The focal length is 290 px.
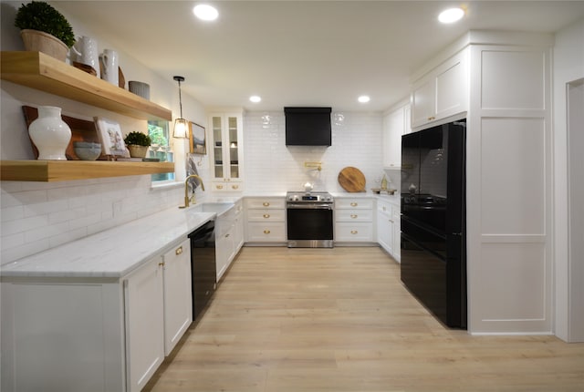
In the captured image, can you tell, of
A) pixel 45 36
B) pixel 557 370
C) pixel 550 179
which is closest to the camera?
pixel 45 36

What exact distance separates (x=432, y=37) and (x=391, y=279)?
2546 millimetres

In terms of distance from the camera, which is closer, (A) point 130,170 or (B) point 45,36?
(B) point 45,36

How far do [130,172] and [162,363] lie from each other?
135 centimetres

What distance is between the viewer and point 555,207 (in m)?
2.20

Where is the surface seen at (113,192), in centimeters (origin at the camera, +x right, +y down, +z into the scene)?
(-144, -3, 232)

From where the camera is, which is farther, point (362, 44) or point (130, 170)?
point (362, 44)

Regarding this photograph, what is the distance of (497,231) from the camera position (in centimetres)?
224

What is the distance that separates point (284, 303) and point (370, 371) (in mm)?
1143

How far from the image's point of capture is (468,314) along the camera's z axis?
90.4 inches

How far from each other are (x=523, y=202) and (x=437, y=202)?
1.97 ft

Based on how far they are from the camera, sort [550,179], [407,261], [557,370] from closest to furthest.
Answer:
1. [557,370]
2. [550,179]
3. [407,261]

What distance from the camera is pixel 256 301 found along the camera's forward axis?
290 cm

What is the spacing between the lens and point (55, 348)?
1.36 m

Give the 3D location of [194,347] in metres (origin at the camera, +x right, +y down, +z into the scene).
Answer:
(-0.73, 1.14, 2.14)

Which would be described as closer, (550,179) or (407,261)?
(550,179)

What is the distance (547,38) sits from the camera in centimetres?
217

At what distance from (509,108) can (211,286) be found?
2.96 metres

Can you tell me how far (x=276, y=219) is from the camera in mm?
4875

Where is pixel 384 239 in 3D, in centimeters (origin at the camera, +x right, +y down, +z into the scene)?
(144, 67, 446)

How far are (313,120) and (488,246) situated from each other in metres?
3.35

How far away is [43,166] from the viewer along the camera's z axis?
1.34 metres

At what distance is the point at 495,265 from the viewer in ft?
7.40
